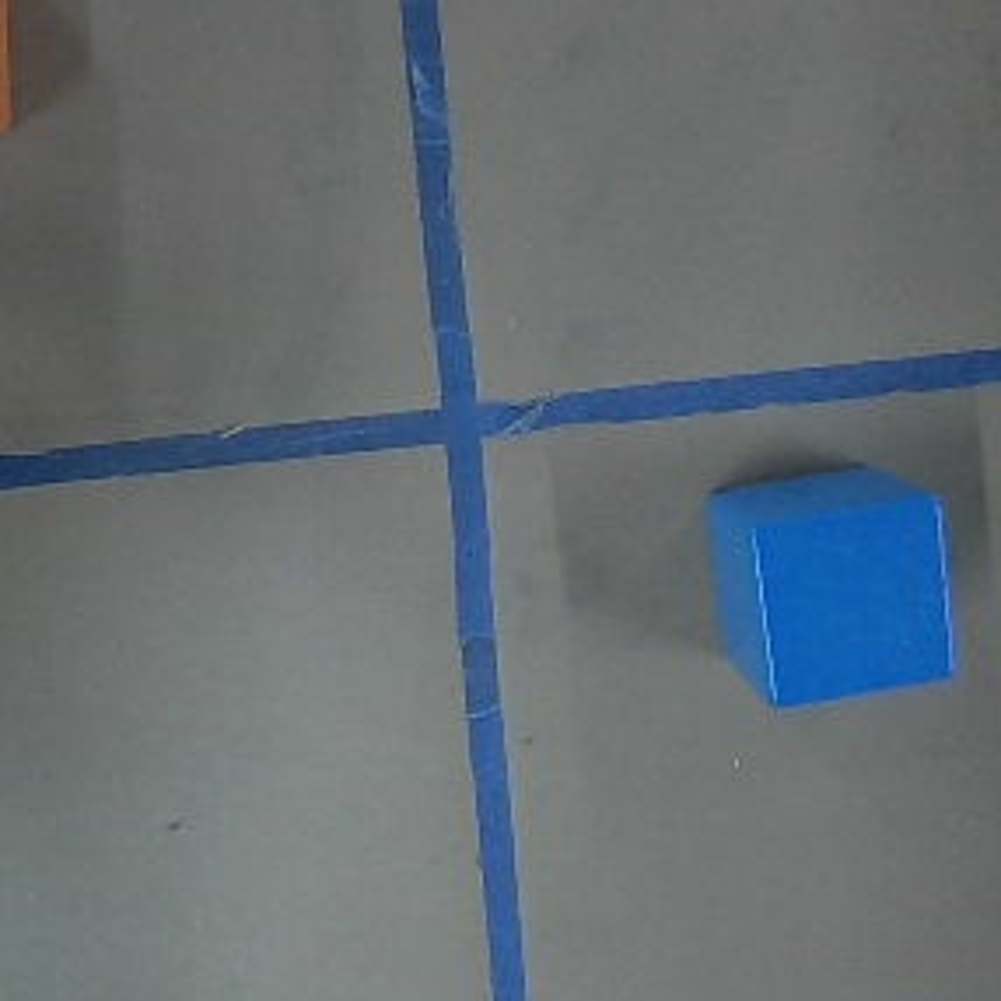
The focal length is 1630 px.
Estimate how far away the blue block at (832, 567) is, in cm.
44.3
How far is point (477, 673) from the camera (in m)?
0.467
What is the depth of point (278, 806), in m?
0.474
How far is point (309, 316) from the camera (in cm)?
44.7
